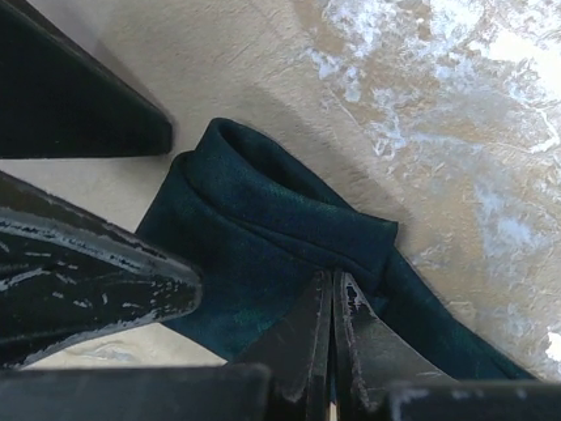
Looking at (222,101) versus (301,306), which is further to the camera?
(222,101)

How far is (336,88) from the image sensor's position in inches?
5.94

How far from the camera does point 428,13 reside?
5.42 inches

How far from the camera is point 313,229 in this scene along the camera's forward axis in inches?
5.96

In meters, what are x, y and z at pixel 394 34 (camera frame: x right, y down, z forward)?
(0.032, -0.049, 0.142)

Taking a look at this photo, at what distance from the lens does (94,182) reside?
0.189 metres

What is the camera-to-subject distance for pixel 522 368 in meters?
0.145

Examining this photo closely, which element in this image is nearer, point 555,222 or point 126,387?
point 126,387

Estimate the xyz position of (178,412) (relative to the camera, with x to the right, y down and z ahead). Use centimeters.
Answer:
(-0.6, 1.3, 3.3)

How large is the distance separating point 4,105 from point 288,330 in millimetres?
102

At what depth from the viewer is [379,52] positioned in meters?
0.144

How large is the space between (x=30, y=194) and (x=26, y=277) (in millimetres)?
18

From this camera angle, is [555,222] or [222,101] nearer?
[555,222]

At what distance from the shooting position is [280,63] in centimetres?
15.6

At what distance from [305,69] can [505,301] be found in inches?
3.55

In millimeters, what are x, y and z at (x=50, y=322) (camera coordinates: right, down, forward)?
(-48, 24, 113)

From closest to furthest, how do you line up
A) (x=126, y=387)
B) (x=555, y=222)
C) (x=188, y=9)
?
(x=126, y=387) → (x=555, y=222) → (x=188, y=9)

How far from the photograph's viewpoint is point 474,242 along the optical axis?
144 mm

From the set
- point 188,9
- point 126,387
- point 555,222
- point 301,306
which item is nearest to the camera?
point 126,387

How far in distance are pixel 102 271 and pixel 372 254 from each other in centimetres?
7.6

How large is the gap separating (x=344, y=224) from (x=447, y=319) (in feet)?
0.138

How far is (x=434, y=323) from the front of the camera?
149 millimetres

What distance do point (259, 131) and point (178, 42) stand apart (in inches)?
1.51
